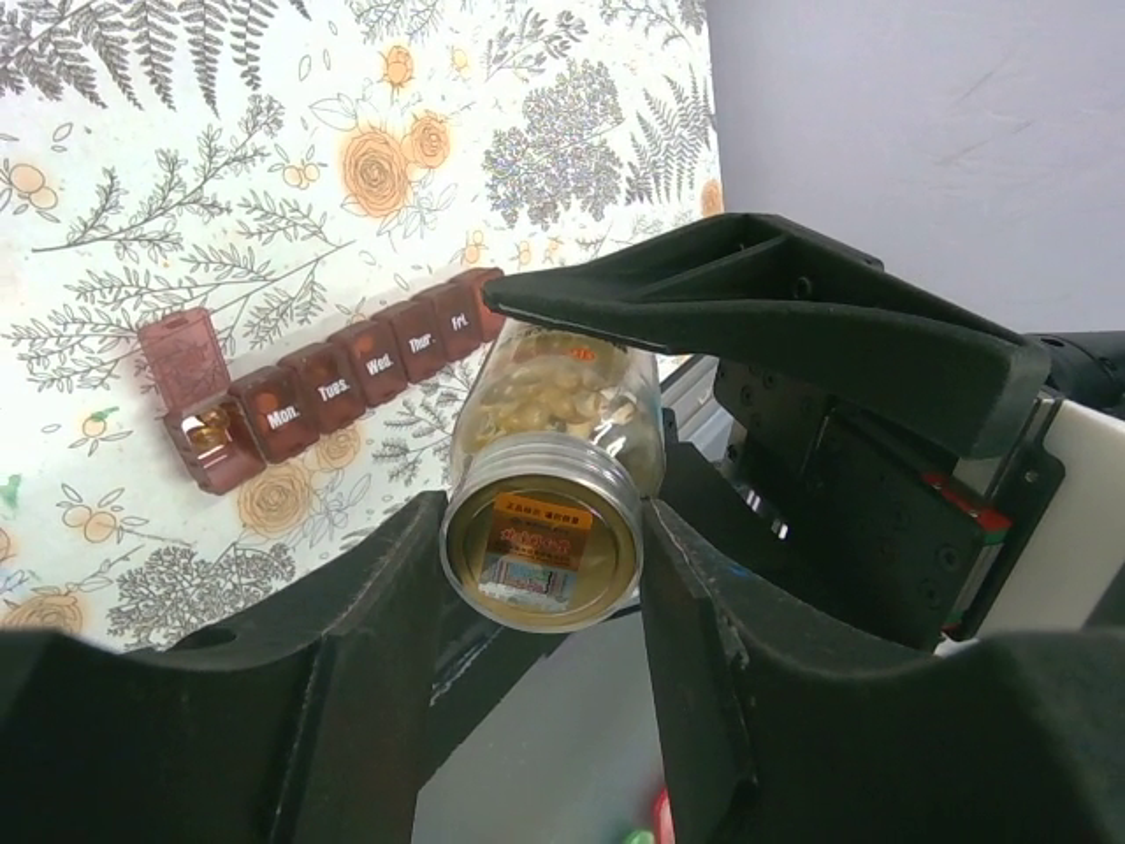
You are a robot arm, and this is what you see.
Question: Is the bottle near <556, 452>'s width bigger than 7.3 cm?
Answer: no

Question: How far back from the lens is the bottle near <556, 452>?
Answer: 13.0 cm

